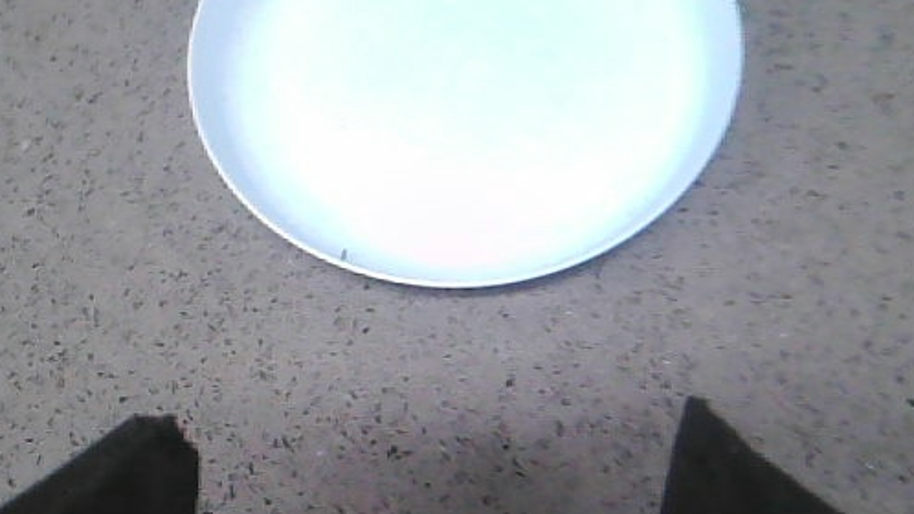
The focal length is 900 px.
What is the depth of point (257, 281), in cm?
29.6
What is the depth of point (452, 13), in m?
0.335
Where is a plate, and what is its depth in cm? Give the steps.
Position in the image: (457, 83)
Edges: (189, 84), (738, 84)
Apparent size = 738 − 189 = 549 px
Real size ≈ 18.2 cm
Distance from the camera = focal length × real size / apparent size = 900 × 18.2 / 549 = 29.8 cm
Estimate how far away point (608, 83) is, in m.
0.316
